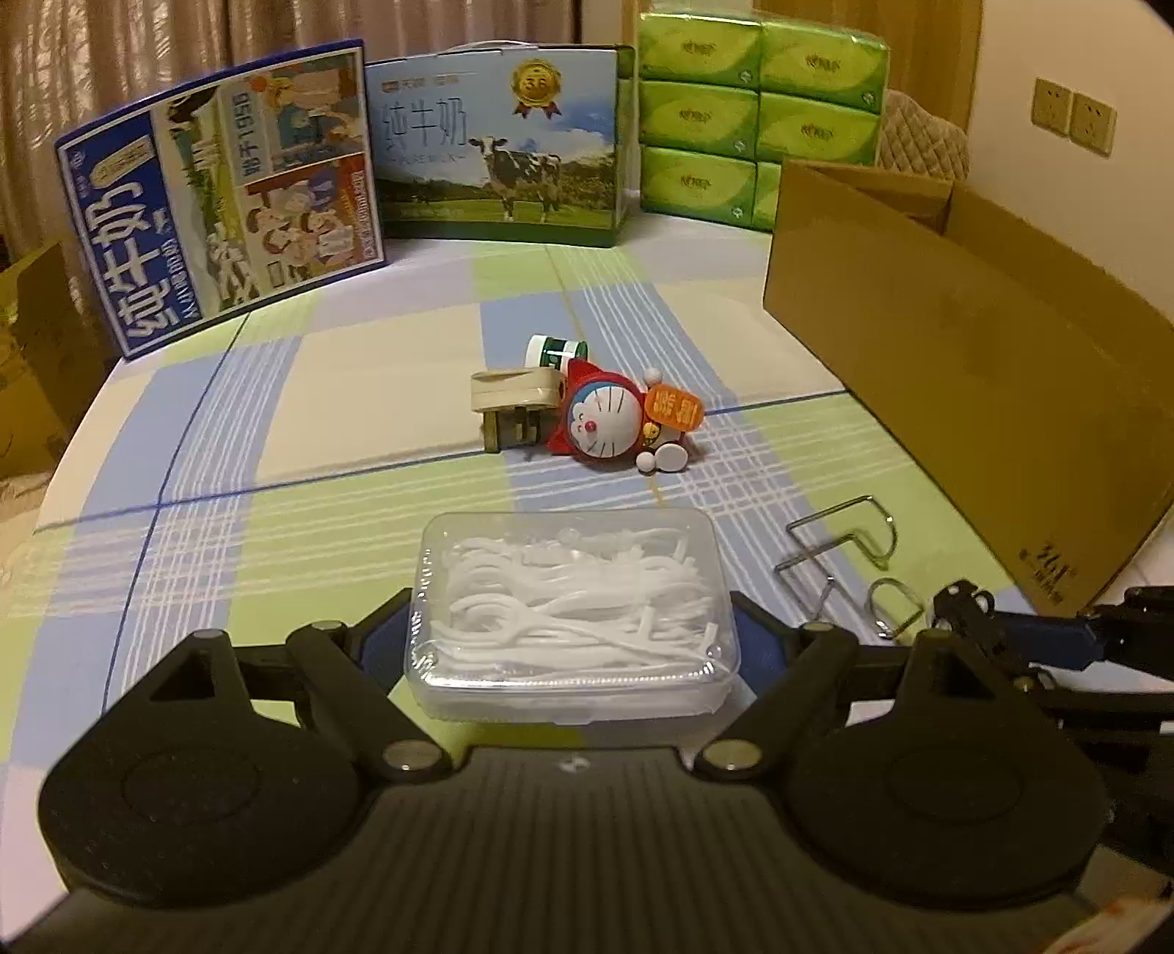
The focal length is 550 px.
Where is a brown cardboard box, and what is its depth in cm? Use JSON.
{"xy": [1012, 365], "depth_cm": 20.0}
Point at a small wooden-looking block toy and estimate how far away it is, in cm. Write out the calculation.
Pixel: (511, 398)
Opposite edges: (516, 369), (521, 444)
Size in pixels = √((521 - 516)² + (444 - 369)²) = 75 px
Actual size ≈ 4.2 cm
Distance = focal length · actual size / size in pixels = 550 · 4.2 / 75 = 30.8 cm
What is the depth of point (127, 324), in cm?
36.1
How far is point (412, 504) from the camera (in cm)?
27.2
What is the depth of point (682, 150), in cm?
53.1
